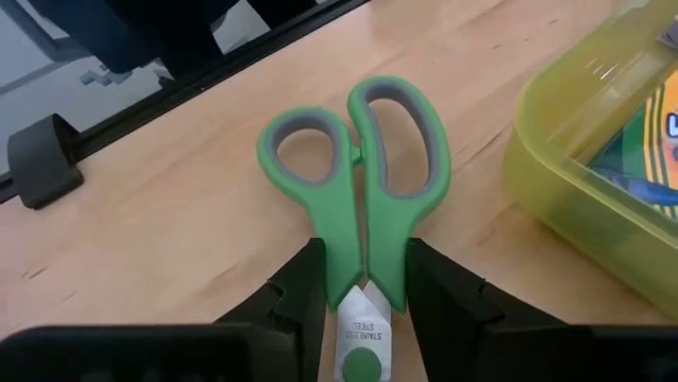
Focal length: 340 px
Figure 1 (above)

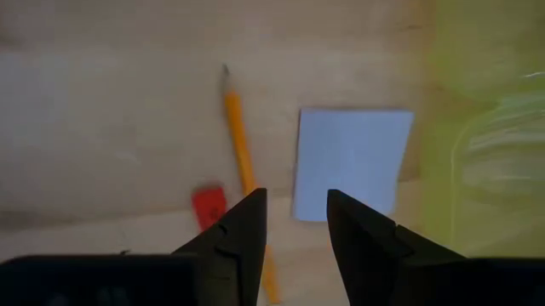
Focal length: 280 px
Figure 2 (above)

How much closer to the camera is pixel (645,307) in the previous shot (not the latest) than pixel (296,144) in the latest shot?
2.5 inches
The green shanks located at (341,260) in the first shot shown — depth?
4.5 inches
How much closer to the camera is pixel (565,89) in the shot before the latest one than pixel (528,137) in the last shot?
3.7 inches
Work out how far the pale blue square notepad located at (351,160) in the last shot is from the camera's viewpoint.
7.3 inches
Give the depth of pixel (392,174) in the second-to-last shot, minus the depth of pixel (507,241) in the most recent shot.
-3.9 inches
